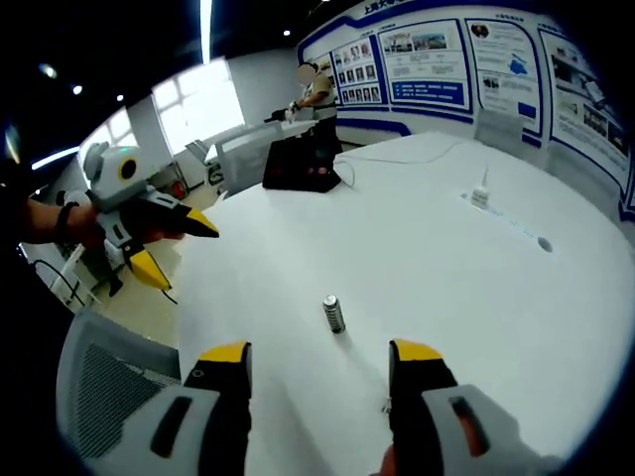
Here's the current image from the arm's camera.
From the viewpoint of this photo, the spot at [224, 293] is 0.295 metres away.
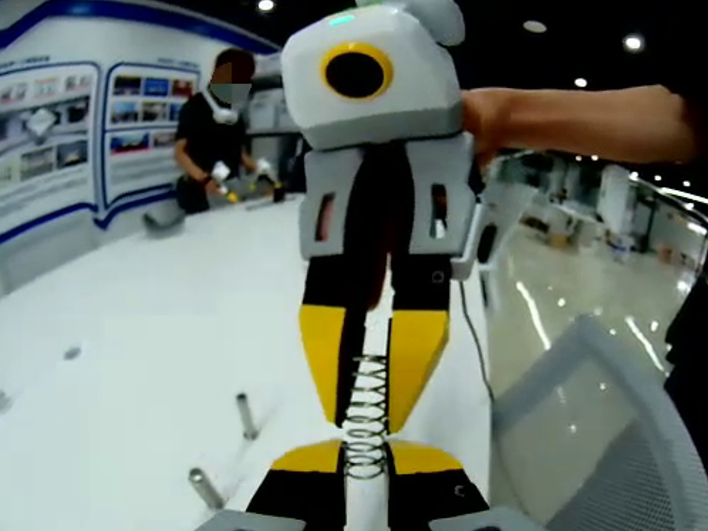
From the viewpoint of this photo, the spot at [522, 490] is 0.206 metres away.
